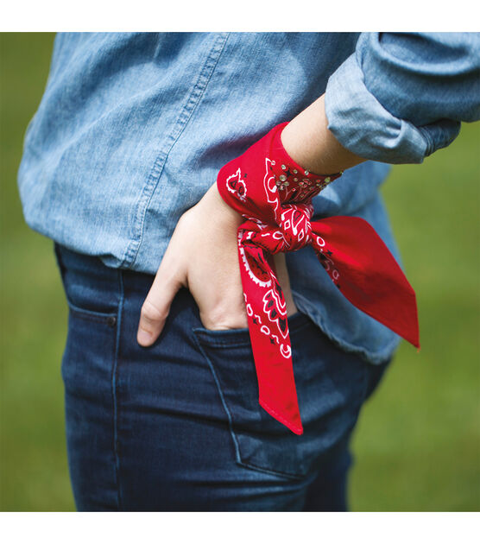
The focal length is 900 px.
measured depth of the bandana knot seen at (292, 231) - 78.6 centimeters.
distance from camera to the blue jeans seen at (194, 407) - 82.8 centimeters.
nearer item, the rolled shirt cuff seen at (369, 121) vs the spot at (174, 338) - The rolled shirt cuff seen at (369, 121).
true distance the rolled shirt cuff seen at (369, 121) to the spot at (174, 338) - 26.7 centimeters.
the spot at (342, 329) distance from lens - 88.8 centimeters.
